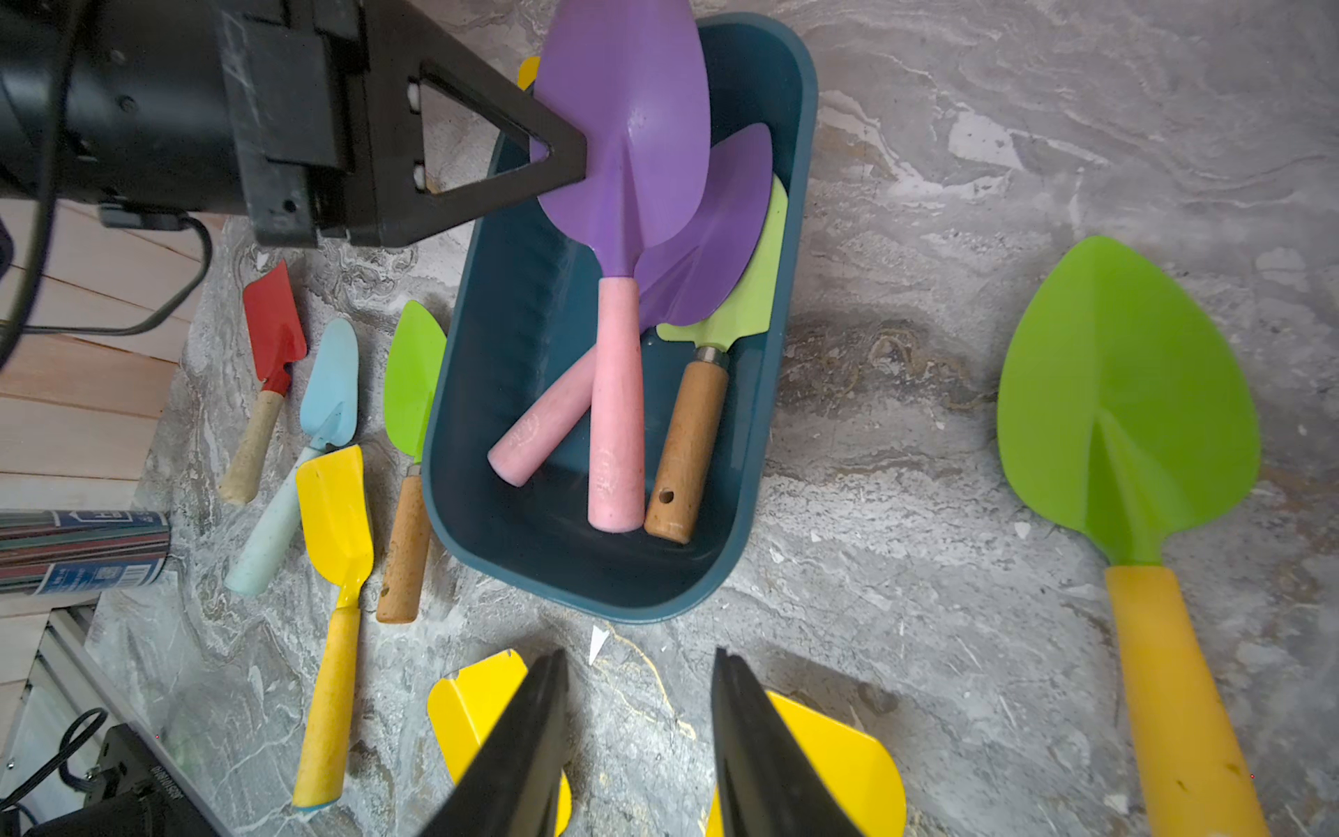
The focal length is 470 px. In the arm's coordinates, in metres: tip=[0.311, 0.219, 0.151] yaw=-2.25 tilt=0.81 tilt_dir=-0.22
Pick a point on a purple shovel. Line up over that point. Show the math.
Purple shovel: pixel (623, 182)
Where the gripper would land: (770, 600)
Offset right in the image ~ -0.034 m
Offset up in the image ~ 0.158 m
Image right, in the arm's axes = (cos(yaw), sin(yaw)) = (cos(-2.25), sin(-2.25)) = (-0.628, -0.778)
Image up, in the arm's axes = (-sin(yaw), cos(yaw)) = (0.778, -0.628)
Move = offset right * image right + offset up * image up = -0.034 * (-0.628, -0.778) + 0.158 * (0.778, -0.628) = (0.144, -0.073) m
Target = tip + move = (0.311, 0.219) + (0.144, -0.073) = (0.455, 0.146) m
Distance to move = sqrt(0.144**2 + (-0.073)**2) = 0.161 m
Lined up already (within 0.02 m)? 0.161 >= 0.02, so no
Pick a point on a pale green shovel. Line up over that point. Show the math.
Pale green shovel: pixel (689, 434)
Where the gripper would land: (770, 600)
Offset right in the image ~ -0.026 m
Offset up in the image ~ 0.069 m
Image right, in the arm's axes = (cos(yaw), sin(yaw)) = (cos(-2.25), sin(-2.25)) = (-0.628, -0.778)
Image up, in the arm's axes = (-sin(yaw), cos(yaw)) = (0.778, -0.628)
Move = offset right * image right + offset up * image up = -0.026 * (-0.628, -0.778) + 0.069 * (0.778, -0.628) = (0.070, -0.023) m
Target = tip + move = (0.311, 0.219) + (0.070, -0.023) = (0.381, 0.196) m
Distance to move = sqrt(0.070**2 + (-0.023)**2) = 0.074 m
Lined up already (within 0.02 m)? 0.074 >= 0.02, so no
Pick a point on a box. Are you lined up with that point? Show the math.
Box: pixel (499, 363)
Where the gripper would land: (770, 600)
Offset right in the image ~ -0.132 m
Offset up in the image ~ 0.113 m
Image right, in the arm's axes = (cos(yaw), sin(yaw)) = (cos(-2.25), sin(-2.25)) = (-0.628, -0.778)
Image up, in the arm's axes = (-sin(yaw), cos(yaw)) = (0.778, -0.628)
Move = offset right * image right + offset up * image up = -0.132 * (-0.628, -0.778) + 0.113 * (0.778, -0.628) = (0.171, 0.032) m
Target = tip + move = (0.311, 0.219) + (0.171, 0.032) = (0.482, 0.251) m
Distance to move = sqrt(0.171**2 + 0.032**2) = 0.174 m
Lined up (within 0.02 m)? 0.174 >= 0.02, so no
